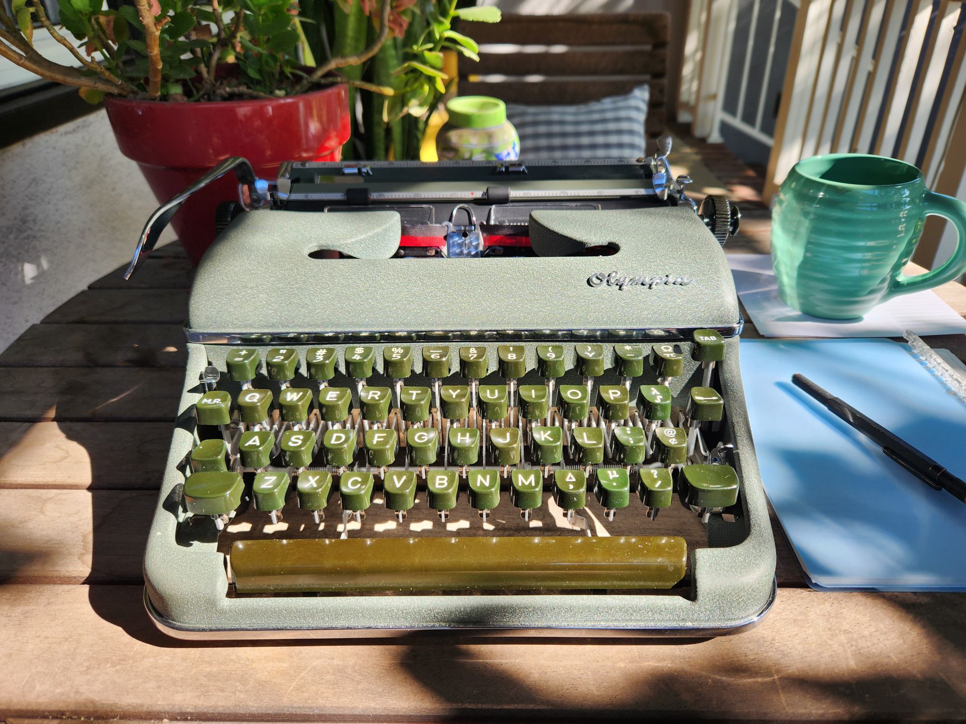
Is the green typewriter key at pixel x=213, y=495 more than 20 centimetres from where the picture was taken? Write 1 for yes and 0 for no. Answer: 1
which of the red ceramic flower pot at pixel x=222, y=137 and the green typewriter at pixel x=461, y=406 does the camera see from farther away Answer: the red ceramic flower pot
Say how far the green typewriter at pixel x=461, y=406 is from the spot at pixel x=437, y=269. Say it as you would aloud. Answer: nine centimetres
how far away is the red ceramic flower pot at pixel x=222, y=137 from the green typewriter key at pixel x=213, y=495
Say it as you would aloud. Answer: thirty centimetres
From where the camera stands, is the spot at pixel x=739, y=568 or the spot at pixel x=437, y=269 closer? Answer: the spot at pixel x=739, y=568
